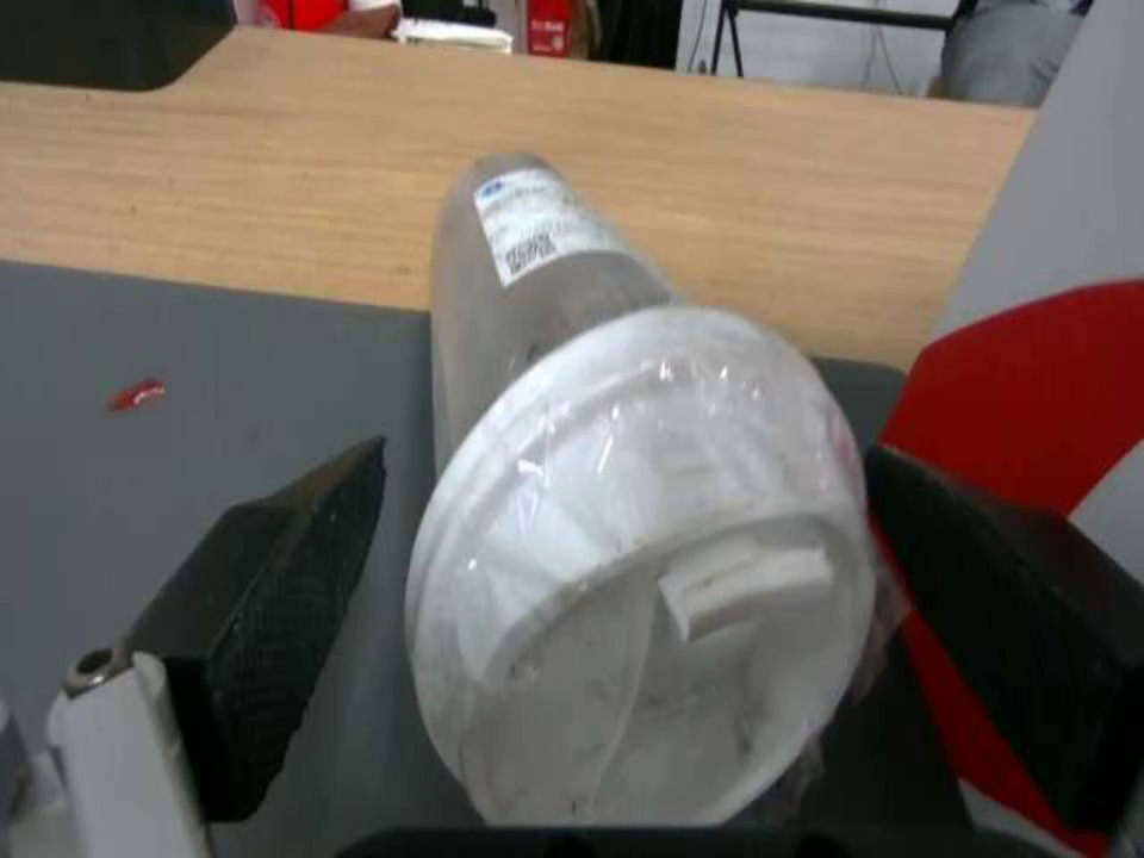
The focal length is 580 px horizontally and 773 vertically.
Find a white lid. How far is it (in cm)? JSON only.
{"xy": [641, 591], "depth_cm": 8.3}
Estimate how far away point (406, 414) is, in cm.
20.1
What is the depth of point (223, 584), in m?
0.078
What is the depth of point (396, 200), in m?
0.287
